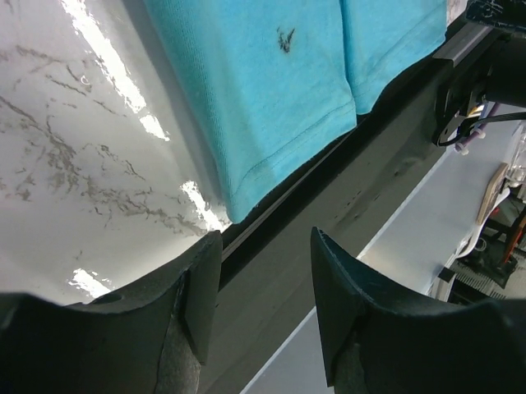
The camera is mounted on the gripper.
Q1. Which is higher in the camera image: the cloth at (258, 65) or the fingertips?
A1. The cloth at (258, 65)

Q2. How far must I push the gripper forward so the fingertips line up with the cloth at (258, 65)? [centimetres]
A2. 5.1 centimetres

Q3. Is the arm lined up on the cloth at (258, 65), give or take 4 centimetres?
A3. No

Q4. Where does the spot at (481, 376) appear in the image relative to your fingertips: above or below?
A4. Below

